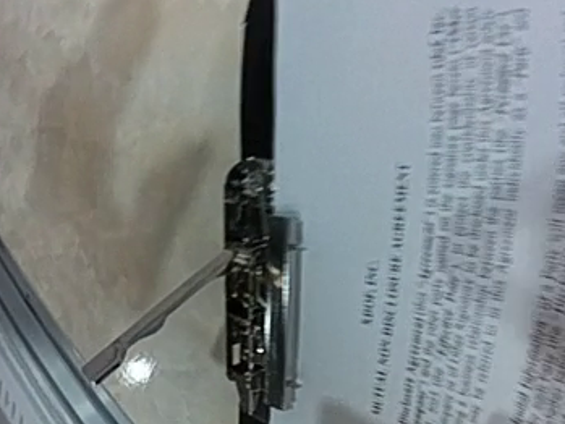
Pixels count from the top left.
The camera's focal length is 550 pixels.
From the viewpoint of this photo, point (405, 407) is 0.157 meters away.
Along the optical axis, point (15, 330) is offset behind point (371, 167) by 0.168 meters.
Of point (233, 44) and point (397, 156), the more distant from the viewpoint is point (233, 44).
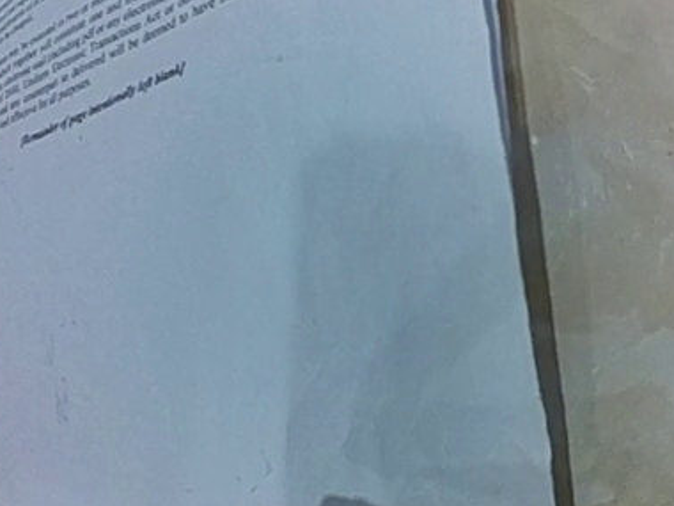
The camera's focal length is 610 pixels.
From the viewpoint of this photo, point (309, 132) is 0.118 meters away.
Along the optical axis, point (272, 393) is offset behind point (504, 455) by 0.022 meters.
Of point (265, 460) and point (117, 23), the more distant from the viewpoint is point (117, 23).
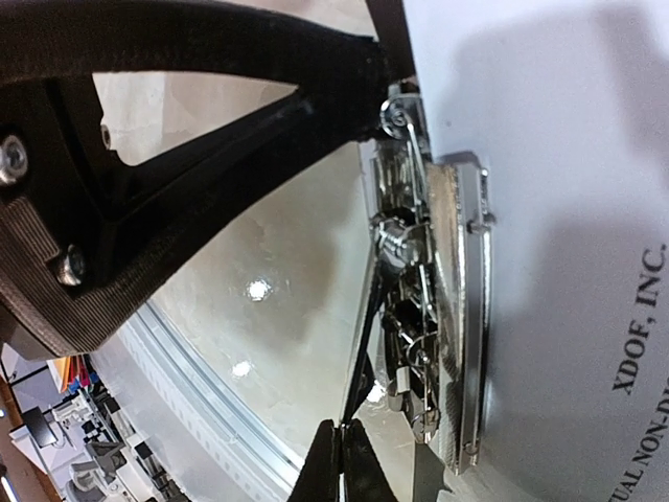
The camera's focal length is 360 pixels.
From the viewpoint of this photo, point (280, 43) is 0.046 meters away.
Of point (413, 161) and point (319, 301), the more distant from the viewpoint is point (319, 301).
